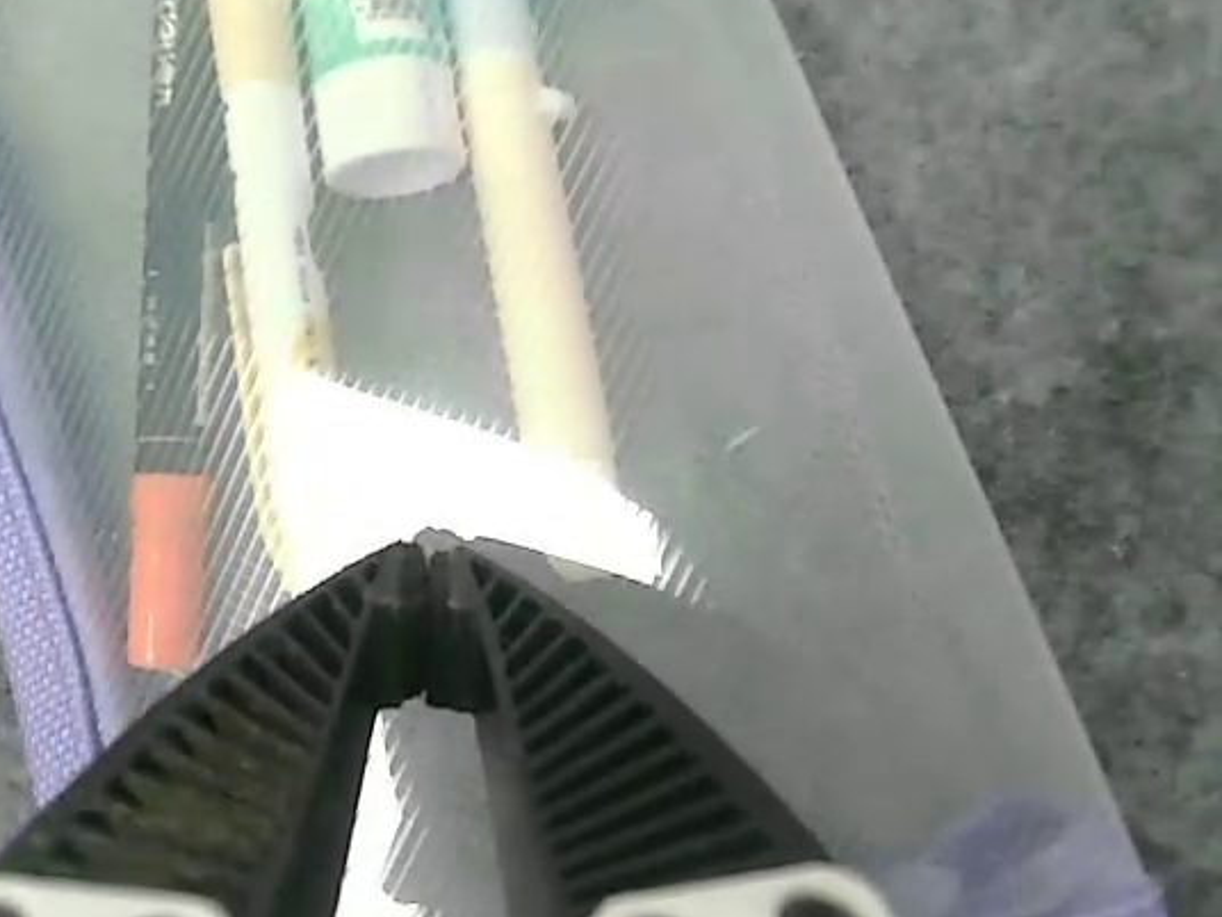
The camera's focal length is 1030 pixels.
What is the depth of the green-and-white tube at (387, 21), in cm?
16.0
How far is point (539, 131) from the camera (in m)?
0.156
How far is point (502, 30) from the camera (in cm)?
15.8
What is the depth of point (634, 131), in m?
0.155
